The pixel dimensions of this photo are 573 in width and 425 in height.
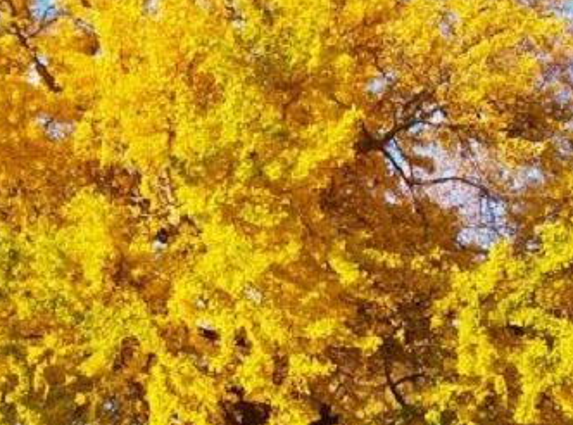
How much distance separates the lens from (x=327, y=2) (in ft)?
37.8

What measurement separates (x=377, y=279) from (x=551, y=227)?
2.08m

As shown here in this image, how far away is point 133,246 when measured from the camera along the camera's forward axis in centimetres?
1187

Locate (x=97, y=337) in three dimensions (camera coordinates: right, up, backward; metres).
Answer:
(-1.89, -1.25, -11.16)

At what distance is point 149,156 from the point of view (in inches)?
455

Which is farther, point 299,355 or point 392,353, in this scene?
point 392,353

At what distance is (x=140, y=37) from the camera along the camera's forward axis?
12007 mm

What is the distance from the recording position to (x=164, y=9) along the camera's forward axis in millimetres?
12211

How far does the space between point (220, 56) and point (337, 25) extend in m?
2.34

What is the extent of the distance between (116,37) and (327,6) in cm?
242

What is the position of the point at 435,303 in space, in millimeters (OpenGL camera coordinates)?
(1651, -1001, -12241)

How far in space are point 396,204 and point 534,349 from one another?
3.33 metres

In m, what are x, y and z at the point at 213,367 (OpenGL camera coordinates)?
(-0.75, -1.59, -11.45)

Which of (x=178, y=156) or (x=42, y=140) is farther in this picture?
(x=42, y=140)

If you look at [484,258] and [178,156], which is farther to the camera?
[484,258]

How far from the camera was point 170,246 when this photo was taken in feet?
40.2

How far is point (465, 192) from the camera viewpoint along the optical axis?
16.4 meters

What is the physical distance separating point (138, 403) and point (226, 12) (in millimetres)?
4629

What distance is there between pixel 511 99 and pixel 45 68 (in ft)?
19.5

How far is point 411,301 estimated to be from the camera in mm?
13042

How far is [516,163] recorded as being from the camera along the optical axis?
44.5 ft
